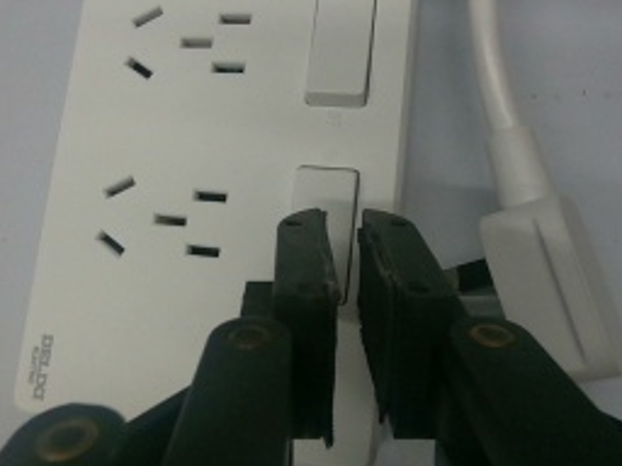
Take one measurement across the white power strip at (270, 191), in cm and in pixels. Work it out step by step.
Real span ≈ 8.4 cm
Opposite edges: (54, 169), (397, 205)
Span in the image = √((397 - 54)² + (205 - 169)²) = 345 px
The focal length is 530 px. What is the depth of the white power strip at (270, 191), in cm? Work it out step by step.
Distance from the camera = focal length × real span / span in the image = 530 × 8.4 / 345 = 12.9 cm
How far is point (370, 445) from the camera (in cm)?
10.7
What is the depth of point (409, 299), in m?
0.071
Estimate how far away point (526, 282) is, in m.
0.099
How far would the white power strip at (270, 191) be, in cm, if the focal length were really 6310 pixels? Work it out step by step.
Distance from the camera = focal length × real span / span in the image = 6310 × 8.4 / 345 = 153.6 cm
